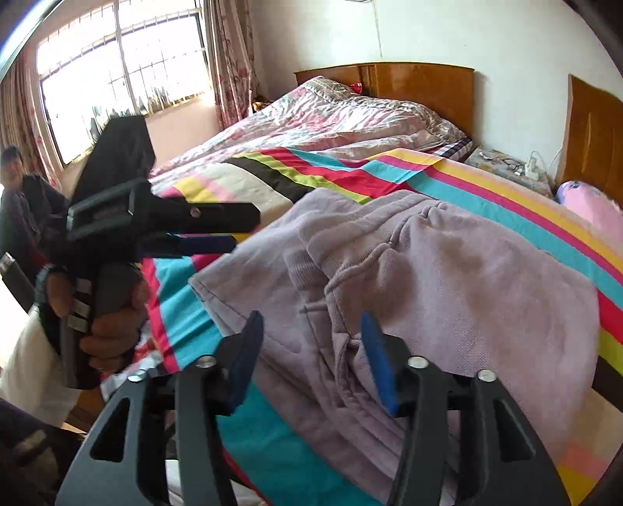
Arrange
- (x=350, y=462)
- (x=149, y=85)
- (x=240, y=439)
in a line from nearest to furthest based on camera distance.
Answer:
(x=350, y=462) → (x=240, y=439) → (x=149, y=85)

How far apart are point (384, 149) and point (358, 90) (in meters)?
0.911

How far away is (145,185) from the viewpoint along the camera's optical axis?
0.307 feet

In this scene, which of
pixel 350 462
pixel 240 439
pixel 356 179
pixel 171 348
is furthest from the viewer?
pixel 356 179

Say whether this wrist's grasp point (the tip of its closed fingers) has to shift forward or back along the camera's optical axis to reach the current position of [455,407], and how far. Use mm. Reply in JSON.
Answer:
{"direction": "back", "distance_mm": 69}

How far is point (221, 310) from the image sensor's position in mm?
198

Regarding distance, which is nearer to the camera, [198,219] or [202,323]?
[198,219]

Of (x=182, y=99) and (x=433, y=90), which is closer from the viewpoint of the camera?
(x=433, y=90)

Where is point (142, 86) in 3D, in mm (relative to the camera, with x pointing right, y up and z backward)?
(-1515, 1517, -1289)

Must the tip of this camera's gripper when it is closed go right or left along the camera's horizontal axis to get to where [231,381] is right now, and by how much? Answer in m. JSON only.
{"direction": "left", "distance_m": 0.028}

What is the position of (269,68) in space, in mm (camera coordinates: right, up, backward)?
(-456, 1955, -1873)

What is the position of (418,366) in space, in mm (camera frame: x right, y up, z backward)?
(36, -37, -70)

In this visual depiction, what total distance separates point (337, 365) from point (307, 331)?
0.114ft

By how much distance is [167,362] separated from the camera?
197 mm

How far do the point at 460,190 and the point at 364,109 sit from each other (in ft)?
3.849

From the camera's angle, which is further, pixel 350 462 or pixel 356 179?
pixel 356 179

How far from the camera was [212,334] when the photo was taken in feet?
0.709

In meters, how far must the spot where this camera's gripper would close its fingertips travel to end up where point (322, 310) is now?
0.036

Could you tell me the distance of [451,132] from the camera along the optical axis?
1051mm

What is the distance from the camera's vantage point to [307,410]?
14.1 cm

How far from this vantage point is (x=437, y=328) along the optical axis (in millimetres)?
128

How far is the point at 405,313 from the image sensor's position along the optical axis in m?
0.148

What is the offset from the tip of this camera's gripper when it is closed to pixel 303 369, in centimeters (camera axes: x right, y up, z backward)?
(-0.8, -3.9, -2.2)

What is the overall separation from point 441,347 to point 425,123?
1.376 m

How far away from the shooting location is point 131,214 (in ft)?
0.294

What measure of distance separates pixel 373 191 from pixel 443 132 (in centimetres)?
110.9

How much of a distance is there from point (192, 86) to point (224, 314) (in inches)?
98.28
